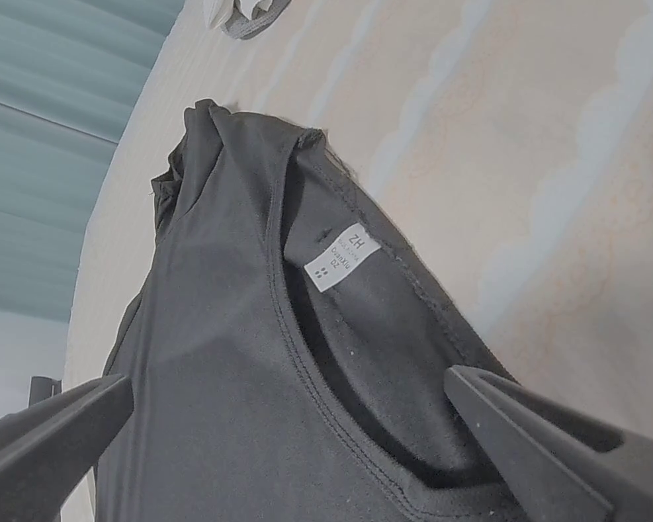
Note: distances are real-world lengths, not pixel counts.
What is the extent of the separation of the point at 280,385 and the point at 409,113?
0.471 feet

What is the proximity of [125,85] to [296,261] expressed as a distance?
64.30 inches

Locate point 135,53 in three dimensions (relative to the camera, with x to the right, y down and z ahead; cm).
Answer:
(-83.8, -90.6, 119.4)

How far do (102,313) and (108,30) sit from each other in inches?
50.31

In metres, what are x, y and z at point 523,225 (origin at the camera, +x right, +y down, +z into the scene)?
(0.065, -0.010, 0.106)

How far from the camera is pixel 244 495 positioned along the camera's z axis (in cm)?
17.3

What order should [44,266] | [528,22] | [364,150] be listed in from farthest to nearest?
1. [44,266]
2. [364,150]
3. [528,22]

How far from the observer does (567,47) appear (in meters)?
0.096

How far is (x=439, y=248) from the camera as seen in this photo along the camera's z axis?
0.129m

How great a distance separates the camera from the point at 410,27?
0.153 meters

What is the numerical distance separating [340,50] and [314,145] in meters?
0.069

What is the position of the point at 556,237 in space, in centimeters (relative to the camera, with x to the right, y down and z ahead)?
(7.1, -0.5, 9.8)

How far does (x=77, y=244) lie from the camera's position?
182.9 cm

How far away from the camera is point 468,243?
0.396ft

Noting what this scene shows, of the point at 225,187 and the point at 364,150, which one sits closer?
the point at 364,150

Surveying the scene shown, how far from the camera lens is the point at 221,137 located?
0.833 ft

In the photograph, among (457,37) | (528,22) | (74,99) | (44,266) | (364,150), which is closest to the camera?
(528,22)

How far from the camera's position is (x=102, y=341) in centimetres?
53.9

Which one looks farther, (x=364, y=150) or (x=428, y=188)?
(x=364, y=150)

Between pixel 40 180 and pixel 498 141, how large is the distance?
208.0cm

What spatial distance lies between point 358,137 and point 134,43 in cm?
156.8

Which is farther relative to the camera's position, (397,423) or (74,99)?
(74,99)

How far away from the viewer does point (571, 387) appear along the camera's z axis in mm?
87
